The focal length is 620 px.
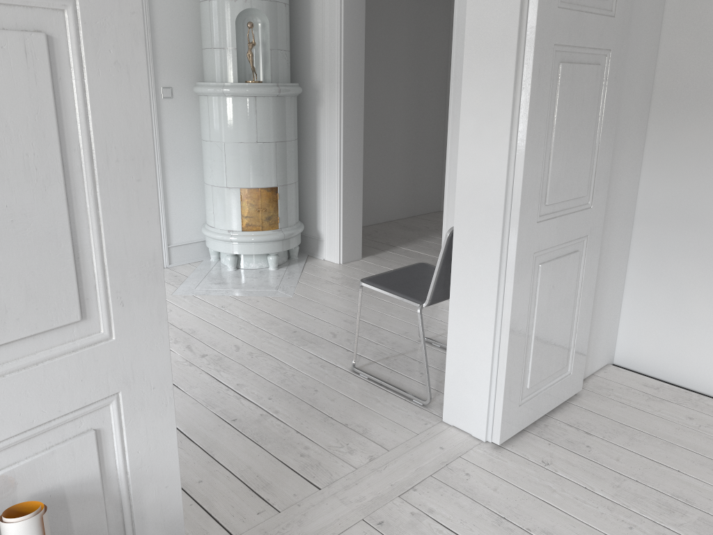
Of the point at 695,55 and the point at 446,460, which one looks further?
the point at 695,55

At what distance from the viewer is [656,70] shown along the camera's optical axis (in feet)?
9.13

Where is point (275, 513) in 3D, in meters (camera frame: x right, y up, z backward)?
(-0.27, -0.82, -2.03)

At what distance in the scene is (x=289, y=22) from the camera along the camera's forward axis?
4402 millimetres

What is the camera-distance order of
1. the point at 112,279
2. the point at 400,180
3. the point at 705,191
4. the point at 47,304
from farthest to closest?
the point at 400,180, the point at 705,191, the point at 112,279, the point at 47,304

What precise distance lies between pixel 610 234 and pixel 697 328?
23.6 inches

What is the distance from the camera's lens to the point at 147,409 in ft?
4.20

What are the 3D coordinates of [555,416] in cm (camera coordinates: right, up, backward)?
(85, -65, -264)

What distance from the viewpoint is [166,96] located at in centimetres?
438

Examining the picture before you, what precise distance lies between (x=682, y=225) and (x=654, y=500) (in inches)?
51.4

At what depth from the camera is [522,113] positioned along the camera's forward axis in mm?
2043

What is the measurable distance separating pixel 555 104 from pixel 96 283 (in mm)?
1652

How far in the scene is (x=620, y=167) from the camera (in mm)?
2756

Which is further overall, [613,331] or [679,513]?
[613,331]

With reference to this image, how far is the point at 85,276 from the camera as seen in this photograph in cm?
112

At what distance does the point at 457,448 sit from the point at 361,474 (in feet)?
1.34

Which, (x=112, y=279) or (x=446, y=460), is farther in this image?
(x=446, y=460)

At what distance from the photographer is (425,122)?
20.8ft

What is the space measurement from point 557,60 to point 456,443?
1461 millimetres

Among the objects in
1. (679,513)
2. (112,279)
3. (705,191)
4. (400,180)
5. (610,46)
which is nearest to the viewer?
(112,279)

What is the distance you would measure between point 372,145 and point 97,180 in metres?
4.94

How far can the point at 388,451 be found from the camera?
2373 millimetres

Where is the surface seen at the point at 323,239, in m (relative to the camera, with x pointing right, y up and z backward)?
(-0.26, 0.20, -4.87)
